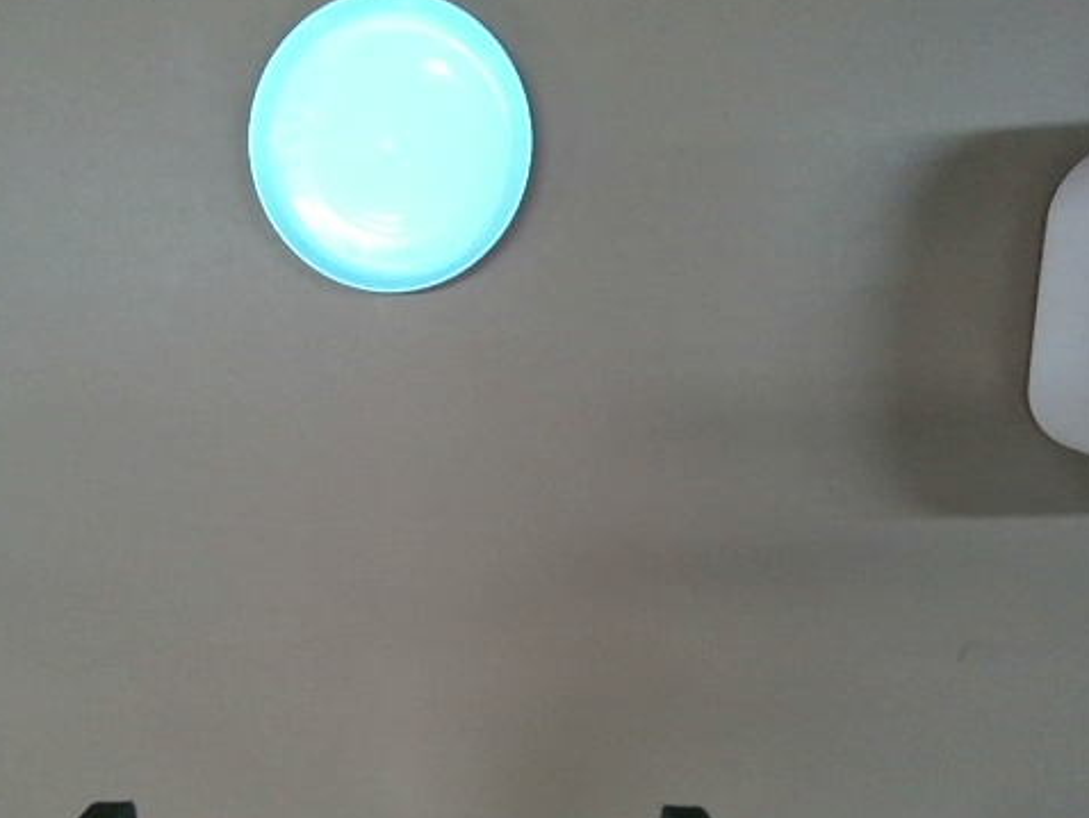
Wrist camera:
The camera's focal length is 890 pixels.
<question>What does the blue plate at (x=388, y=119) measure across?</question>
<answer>The width of the blue plate at (x=388, y=119) is 18.5 cm.</answer>
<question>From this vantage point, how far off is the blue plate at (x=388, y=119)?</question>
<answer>The z-distance from the camera to the blue plate at (x=388, y=119) is 57.7 cm.</answer>
